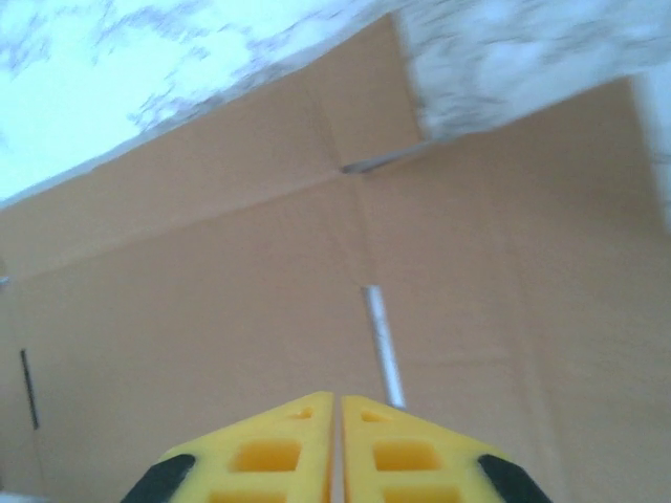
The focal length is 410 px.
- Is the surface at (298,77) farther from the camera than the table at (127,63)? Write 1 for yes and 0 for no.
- 0
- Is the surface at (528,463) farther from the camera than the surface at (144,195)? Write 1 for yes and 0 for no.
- 0
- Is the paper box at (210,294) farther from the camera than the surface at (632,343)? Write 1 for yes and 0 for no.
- 1
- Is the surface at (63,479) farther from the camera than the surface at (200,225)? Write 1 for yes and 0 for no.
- 1
